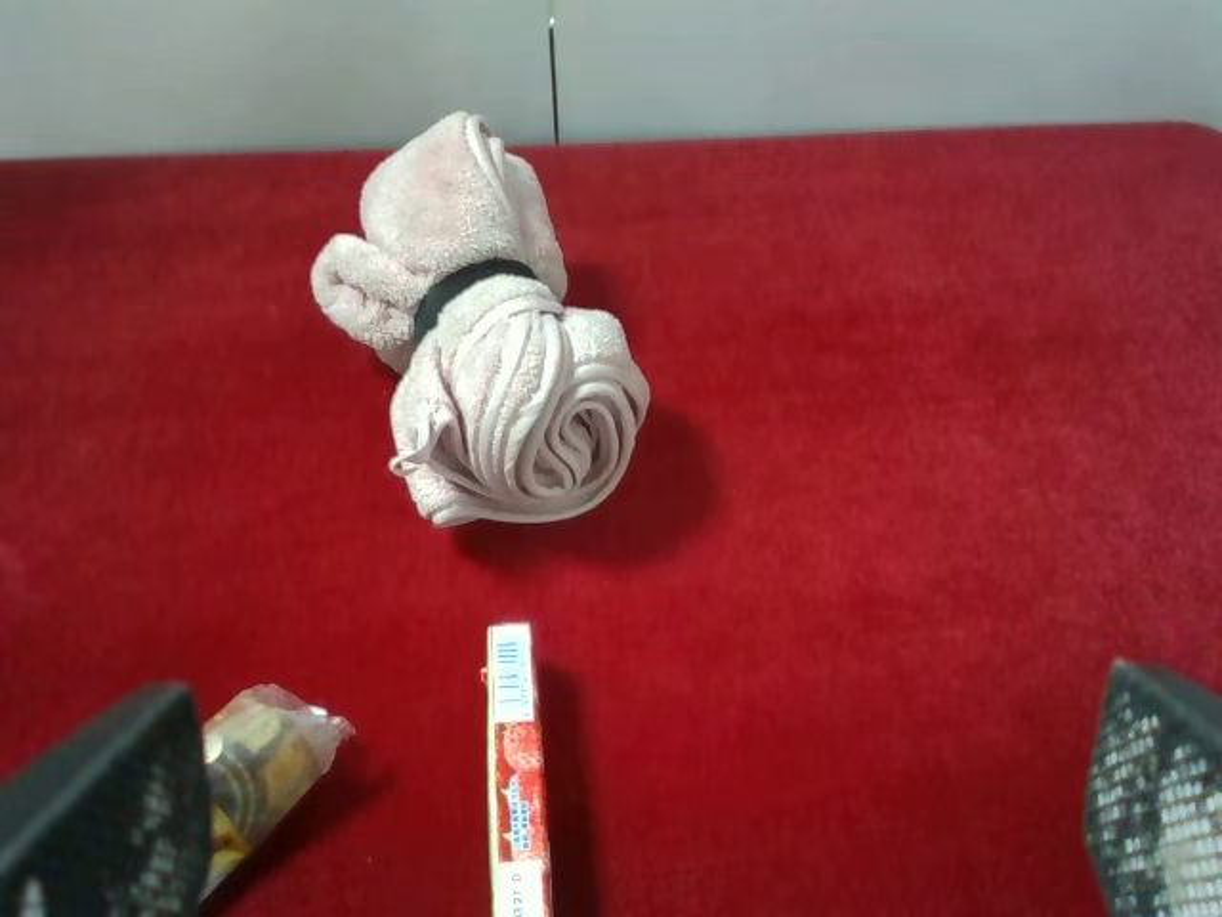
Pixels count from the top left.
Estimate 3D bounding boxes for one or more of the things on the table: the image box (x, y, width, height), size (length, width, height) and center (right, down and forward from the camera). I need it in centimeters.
- pink rolled towel: [311, 113, 338, 412], [15.8, 9.9, 9.8], [-5.6, -4.7, 47.3] cm

